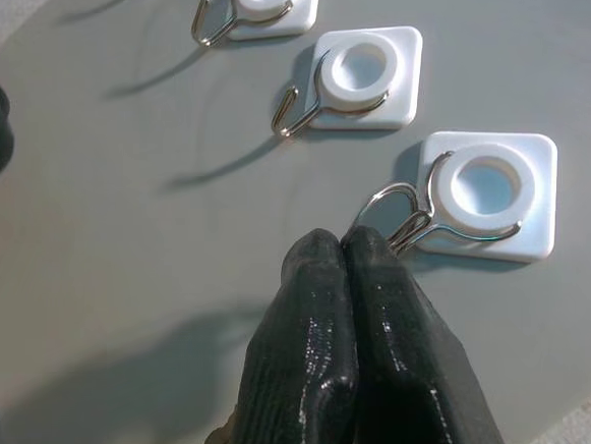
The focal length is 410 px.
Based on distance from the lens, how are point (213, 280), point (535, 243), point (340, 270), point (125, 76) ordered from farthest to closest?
point (125, 76) > point (213, 280) > point (535, 243) > point (340, 270)

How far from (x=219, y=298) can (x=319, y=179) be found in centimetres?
5.7

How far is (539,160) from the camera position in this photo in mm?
128

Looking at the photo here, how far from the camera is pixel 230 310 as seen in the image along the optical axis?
0.149 metres

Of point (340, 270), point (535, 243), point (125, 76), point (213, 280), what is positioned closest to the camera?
point (340, 270)

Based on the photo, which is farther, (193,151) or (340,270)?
(193,151)

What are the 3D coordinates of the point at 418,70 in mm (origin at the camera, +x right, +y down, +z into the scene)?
(45, -55, 149)

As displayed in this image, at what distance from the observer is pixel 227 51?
180 mm

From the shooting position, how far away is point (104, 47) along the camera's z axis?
0.200 metres

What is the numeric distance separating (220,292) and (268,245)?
2.4 cm

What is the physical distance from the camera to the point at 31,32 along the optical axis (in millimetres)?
221

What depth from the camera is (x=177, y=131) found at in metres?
0.177

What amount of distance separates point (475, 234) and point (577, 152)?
4.2cm

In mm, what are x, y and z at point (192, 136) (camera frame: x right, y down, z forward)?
(-43, -36, 174)

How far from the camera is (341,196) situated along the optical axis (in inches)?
5.81

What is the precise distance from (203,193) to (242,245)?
0.093 feet

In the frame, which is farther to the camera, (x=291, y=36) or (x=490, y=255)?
(x=291, y=36)

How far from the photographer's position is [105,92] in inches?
7.62

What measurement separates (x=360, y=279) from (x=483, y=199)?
75mm

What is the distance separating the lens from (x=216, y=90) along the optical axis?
17.6 cm

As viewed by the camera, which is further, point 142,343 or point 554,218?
point 142,343

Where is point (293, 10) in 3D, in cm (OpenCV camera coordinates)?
(-0.1, -8.7, 17.0)

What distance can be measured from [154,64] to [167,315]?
4.46 inches
